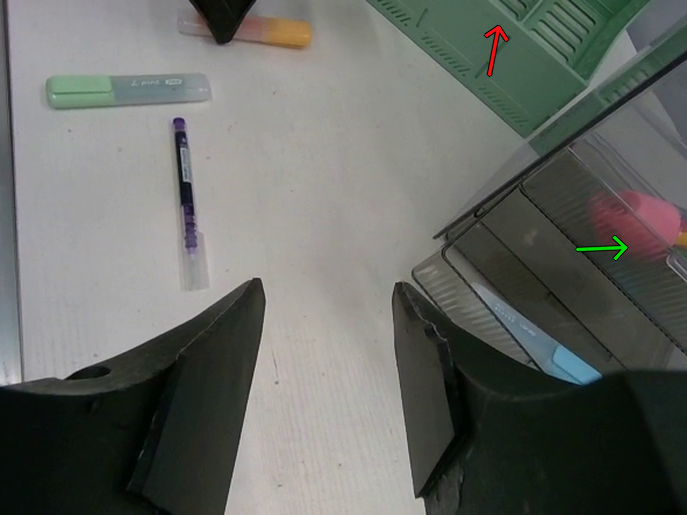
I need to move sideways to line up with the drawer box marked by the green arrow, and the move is 18 cm to the right.
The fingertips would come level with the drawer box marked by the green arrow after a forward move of 10 cm.
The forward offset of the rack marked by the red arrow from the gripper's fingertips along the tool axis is 33 cm.
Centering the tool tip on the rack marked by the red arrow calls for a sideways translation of 14 cm to the right.
